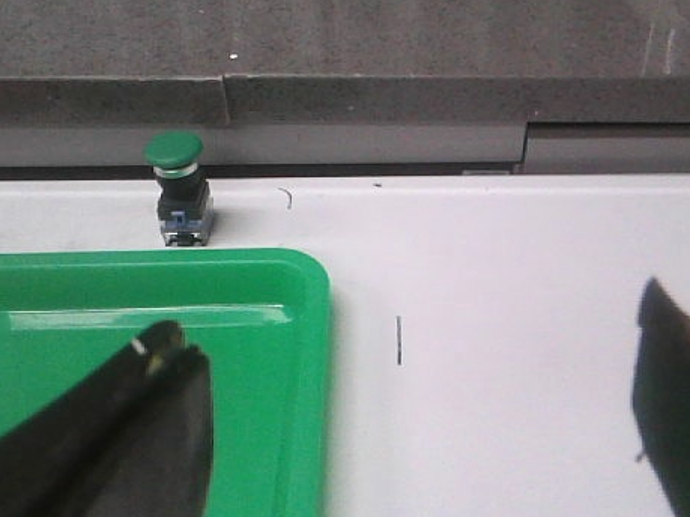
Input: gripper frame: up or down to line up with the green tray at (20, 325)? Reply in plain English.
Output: It's down in the gripper's frame.
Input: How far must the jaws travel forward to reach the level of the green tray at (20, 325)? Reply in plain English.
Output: The green tray is 29.6 cm ahead.
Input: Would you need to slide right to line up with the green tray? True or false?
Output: false
